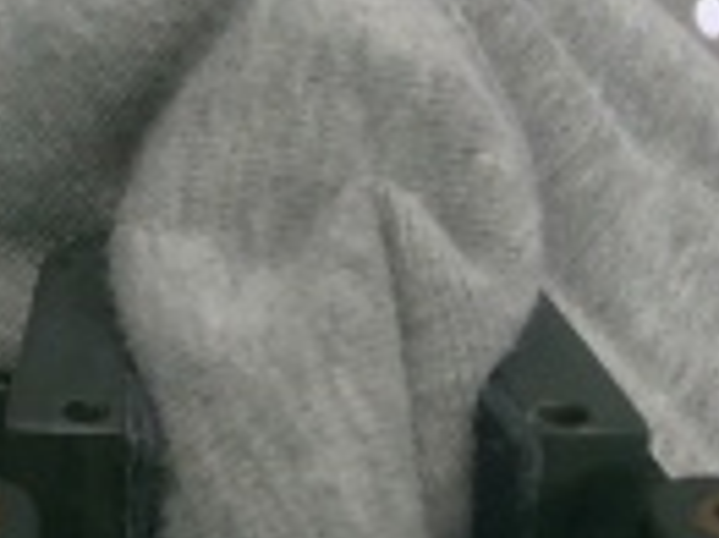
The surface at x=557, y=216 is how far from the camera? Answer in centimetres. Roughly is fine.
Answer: 11 centimeters
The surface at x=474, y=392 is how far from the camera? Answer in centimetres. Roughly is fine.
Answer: 9 centimeters
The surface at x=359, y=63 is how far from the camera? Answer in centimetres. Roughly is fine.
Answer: 9 centimeters
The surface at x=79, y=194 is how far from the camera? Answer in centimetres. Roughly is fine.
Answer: 10 centimeters
